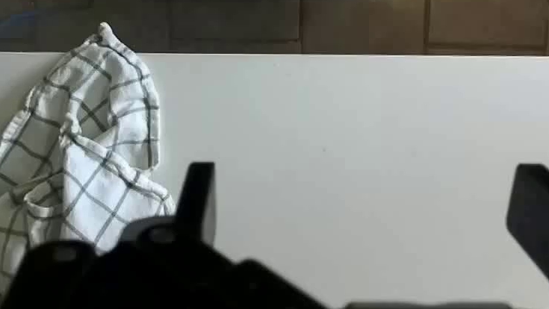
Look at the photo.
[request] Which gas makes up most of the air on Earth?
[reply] Nitrogen
[request] What distance separates pixel (520, 134) from pixel (347, 110) (inches)? Reply in plain English.
[reply] Taking depth into account, pixel (520, 134) and pixel (347, 110) are 7.6 inches apart.
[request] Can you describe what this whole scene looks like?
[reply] A plain white tabletop fills most of the view, with a crumpled white cloth with a dark checked pattern lying at the left. Black gripper parts show along the bottom and right edges. Beyond the far edge of the table there is a brownish tiled floor.
[request] I need the actual distance from the white dish towel at pixel (92, 169) to pixel (180, 227), not the on-screen one. In inches, please. Reply in plain English.
[reply] The direct distance between the white dish towel at pixel (92, 169) and pixel (180, 227) works out to 16.5 inches.
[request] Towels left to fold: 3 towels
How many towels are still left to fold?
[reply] 3 towels
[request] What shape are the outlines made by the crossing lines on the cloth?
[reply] Squares or rectangles
[request] From the camera, how far is the white dish towel at pixel (92, 169) (inches)? Reply in plain English.
[reply] Looking through the camera, the white dish towel at pixel (92, 169) is about 20.3 inches away.
[request] depth from camera for pixel (520, 134)
In inches, please. Reply in plain English.
[reply] In camera coordinates, pixel (520, 134) has a depth of 24.0 inches.
